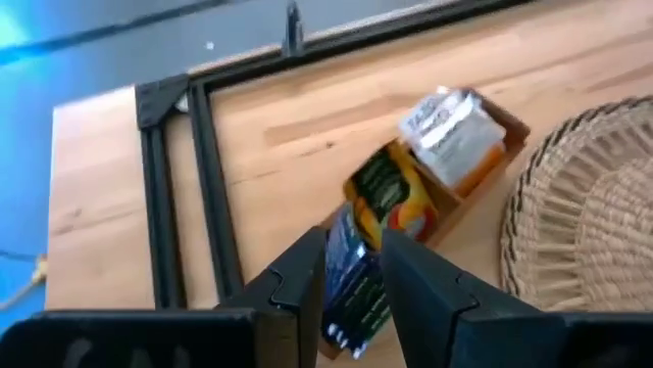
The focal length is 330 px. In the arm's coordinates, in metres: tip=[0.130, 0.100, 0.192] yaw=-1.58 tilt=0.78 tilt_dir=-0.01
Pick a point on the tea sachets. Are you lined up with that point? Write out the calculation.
Tea sachets: at (434, 153)
Spot straight below the gripper: (344, 293)
Gap right in the image ≈ 0.071 m
Gap up in the image ≈ 0.104 m
Image right, in the arm's axes = (cos(yaw), sin(yaw)) = (cos(-1.58), sin(-1.58)) = (-0.009, -1.000)
Image up, in the arm's axes = (-sin(yaw), cos(yaw)) = (1.000, -0.009)
Move = gap right × image right + gap up × image up = 0.071 × (-0.009, -1.000) + 0.104 × (1.000, -0.009) = (0.103, -0.072) m
New position = tip + move = (0.130, 0.100) + (0.103, -0.072) = (0.233, 0.028) m
Distance to move = √(0.103² + (-0.072)²) = 0.126 m
Lined up (within 0.02 m)? 0.126 ≥ 0.02, so no
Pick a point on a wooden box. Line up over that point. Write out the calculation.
Wooden box: at (480, 179)
Spot straight below the gripper: (344, 293)
Gap right in the image ≈ 0.119 m
Gap up in the image ≈ 0.096 m
Image right, in the arm's axes = (cos(yaw), sin(yaw)) = (cos(-1.58), sin(-1.58)) = (-0.009, -1.000)
Image up, in the arm's axes = (-sin(yaw), cos(yaw)) = (1.000, -0.009)
Move = gap right × image right + gap up × image up = 0.119 × (-0.009, -1.000) + 0.096 × (1.000, -0.009) = (0.095, -0.120) m
New position = tip + move = (0.130, 0.100) + (0.095, -0.120) = (0.225, -0.020) m
Distance to move = √(0.095² + (-0.120)²) = 0.153 m
Lined up already (within 0.02 m)? 0.153 ≥ 0.02, so no
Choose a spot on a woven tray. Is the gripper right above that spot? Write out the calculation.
Woven tray: at (586, 221)
Spot straight below the gripper: (344, 293)
Gap right in the image ≈ 0.222 m
Gap up in the image ≈ 0.067 m
Image right, in the arm's axes = (cos(yaw), sin(yaw)) = (cos(-1.58), sin(-1.58)) = (-0.009, -1.000)
Image up, in the arm's axes = (-sin(yaw), cos(yaw)) = (1.000, -0.009)
Move = gap right × image right + gap up × image up = 0.222 × (-0.009, -1.000) + 0.067 × (1.000, -0.009) = (0.065, -0.223) m
New position = tip + move = (0.130, 0.100) + (0.065, -0.223) = (0.195, -0.123) m
Distance to move = √(0.065² + (-0.223)²) = 0.232 m
Lined up (within 0.02 m)? 0.232 ≥ 0.02, so no
